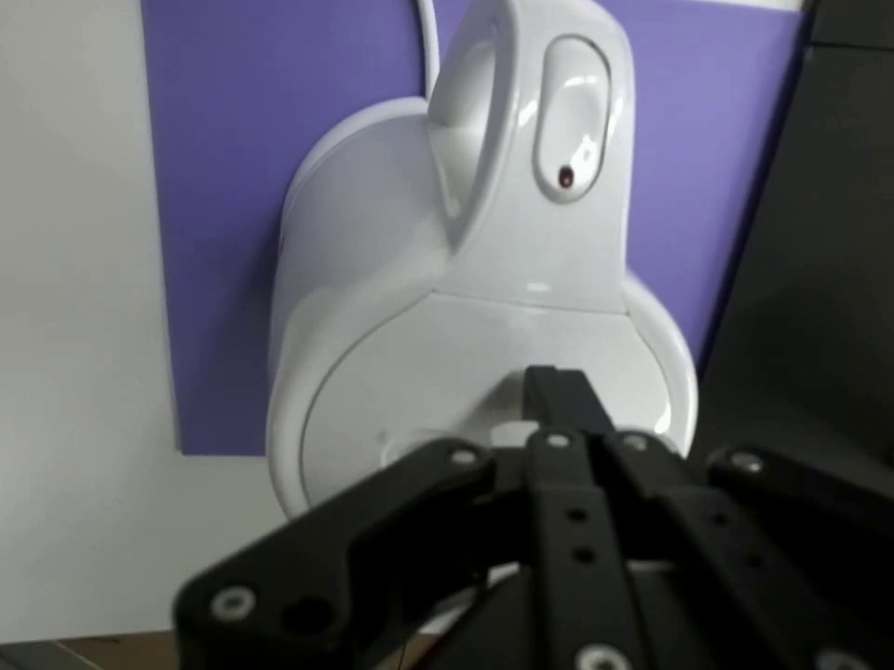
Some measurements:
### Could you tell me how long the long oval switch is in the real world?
about 3.8 centimetres

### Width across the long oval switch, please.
about 1.6 centimetres

